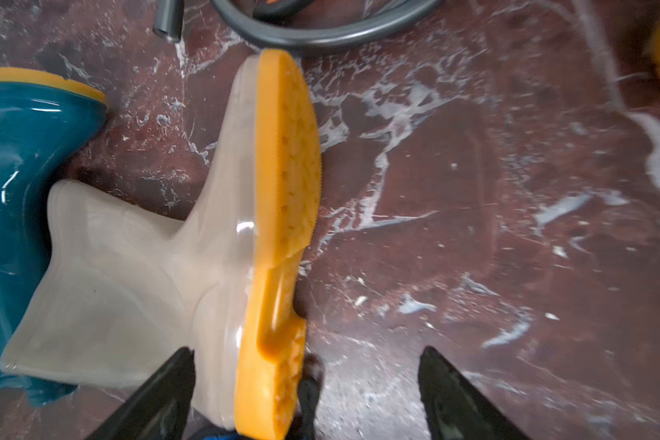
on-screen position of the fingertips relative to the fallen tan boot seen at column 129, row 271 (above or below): Below
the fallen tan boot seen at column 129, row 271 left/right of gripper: Left
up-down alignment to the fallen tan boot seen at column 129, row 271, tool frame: Down: 0.060 m
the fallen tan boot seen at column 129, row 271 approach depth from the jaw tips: 0.120 m
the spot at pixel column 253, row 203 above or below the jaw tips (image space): Above
